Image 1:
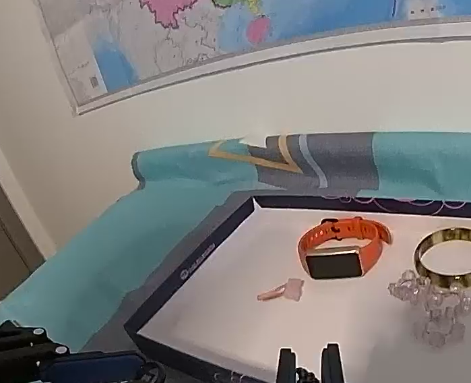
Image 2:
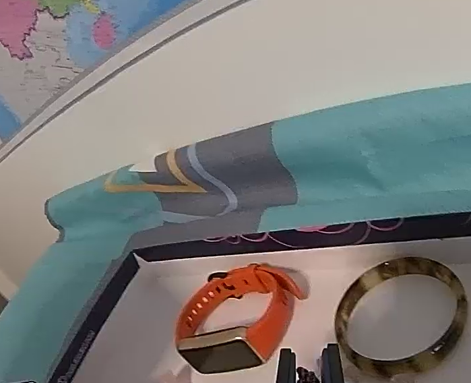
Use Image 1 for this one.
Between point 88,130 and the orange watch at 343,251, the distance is 67.4 cm.
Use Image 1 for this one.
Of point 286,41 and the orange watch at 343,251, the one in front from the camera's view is the orange watch at 343,251.
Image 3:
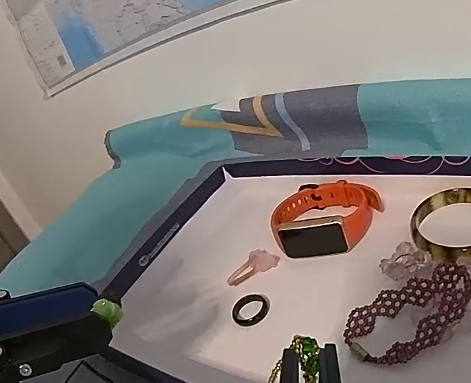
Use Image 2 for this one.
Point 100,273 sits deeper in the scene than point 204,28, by 9.5 cm.
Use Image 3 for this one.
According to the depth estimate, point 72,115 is 73.5 cm from the camera.
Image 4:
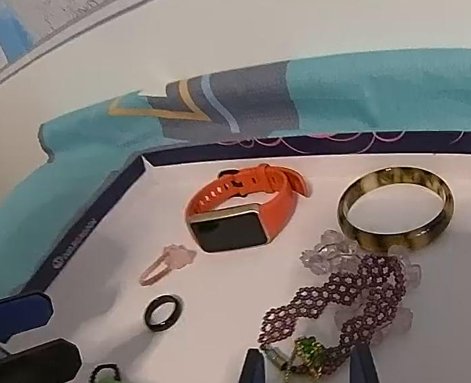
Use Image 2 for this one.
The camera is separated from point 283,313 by 19.8 cm.
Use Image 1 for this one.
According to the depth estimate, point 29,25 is 77.0 cm from the camera.
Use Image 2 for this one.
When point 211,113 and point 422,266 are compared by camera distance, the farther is point 211,113.
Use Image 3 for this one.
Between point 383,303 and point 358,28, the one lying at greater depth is point 358,28.
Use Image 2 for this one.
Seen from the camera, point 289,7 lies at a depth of 24.7 cm.
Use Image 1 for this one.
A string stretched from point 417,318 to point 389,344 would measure 2.7 cm.
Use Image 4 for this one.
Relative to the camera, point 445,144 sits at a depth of 20.2 cm.
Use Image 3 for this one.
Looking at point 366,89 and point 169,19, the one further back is point 169,19.
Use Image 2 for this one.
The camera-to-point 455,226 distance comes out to 16.2 cm.
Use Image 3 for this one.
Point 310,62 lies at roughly 38.1 cm from the camera.
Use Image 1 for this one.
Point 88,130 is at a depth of 81.3 cm.
